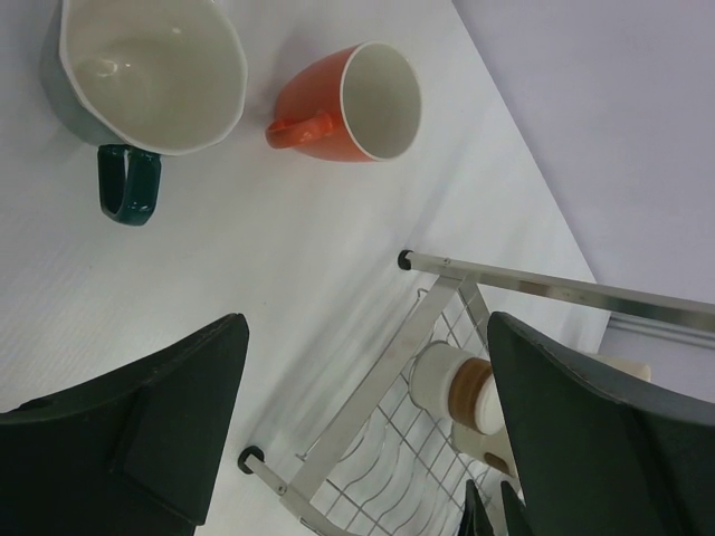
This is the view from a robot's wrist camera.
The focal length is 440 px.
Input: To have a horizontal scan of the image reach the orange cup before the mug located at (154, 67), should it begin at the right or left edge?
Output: right
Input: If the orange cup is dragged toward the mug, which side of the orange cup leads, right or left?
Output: left
